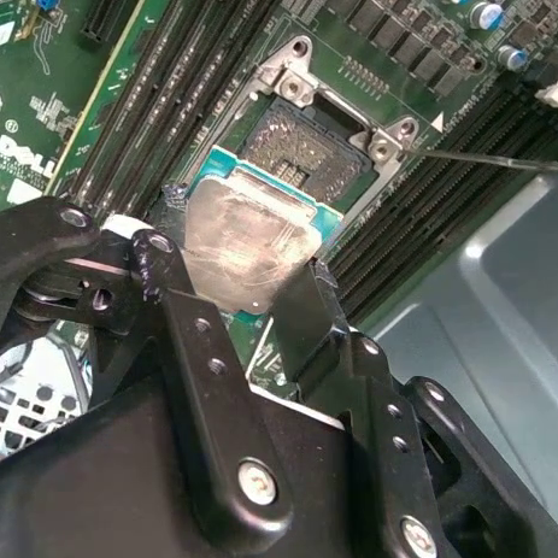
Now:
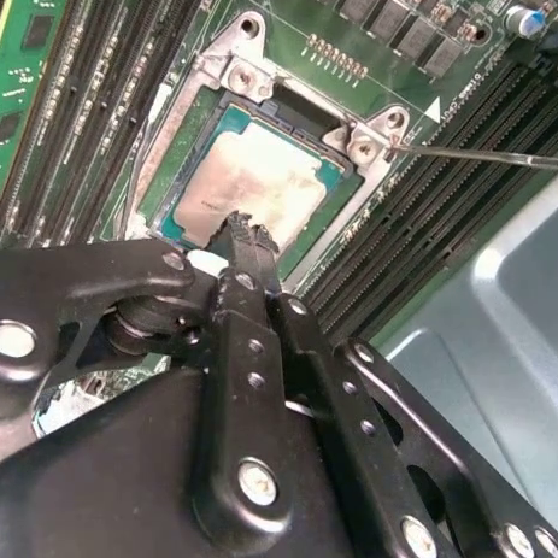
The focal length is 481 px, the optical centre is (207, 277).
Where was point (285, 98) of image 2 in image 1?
[321, 105]
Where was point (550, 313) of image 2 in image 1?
[520, 288]
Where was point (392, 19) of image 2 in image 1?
[411, 49]
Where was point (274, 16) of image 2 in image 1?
[319, 40]
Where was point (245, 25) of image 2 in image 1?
[296, 46]
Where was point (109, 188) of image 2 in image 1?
[172, 170]
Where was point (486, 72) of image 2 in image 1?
[480, 95]
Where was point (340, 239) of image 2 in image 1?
[355, 224]
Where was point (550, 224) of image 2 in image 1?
[524, 220]
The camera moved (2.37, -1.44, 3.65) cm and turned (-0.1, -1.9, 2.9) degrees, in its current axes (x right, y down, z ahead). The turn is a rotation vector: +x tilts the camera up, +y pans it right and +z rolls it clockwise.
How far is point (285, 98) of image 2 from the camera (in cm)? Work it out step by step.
Same point in image 1: (321, 105)
Lens distortion: small
Corrected for the turn = (321, 105) rotated by (0.1, 1.9, -2.9) degrees = (329, 97)
Parallax in x = 329 - 285 = 44 px
Pixels from centre = 329 - 207 = 122 px
Depth = (focal length · move right - pixels from centre · move ahead) / parallax = (481 · 2.37 - 122 · 3.65) / 44 = (1139.97 - 445.3) / 44 = 694.67 / 44 = 15.8 cm
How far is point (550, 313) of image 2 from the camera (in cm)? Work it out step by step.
Same point in image 1: (520, 288)
Lens distortion: small
Corrected for the turn = (520, 288) rotated by (0.1, 1.9, -2.9) degrees = (543, 271)
Parallax in y = 271 - 313 = -42 px
Pixels from centre = 271 - 277 = -6 px
Depth = (focal length · move down - pixels from centre · move ahead) / parallax = (481 · (-1.44) - (-6) · 3.65) / (-42) = (-692.64 - (-21.9)) / (-42) = -670.74 / (-42) = 16.0 cm
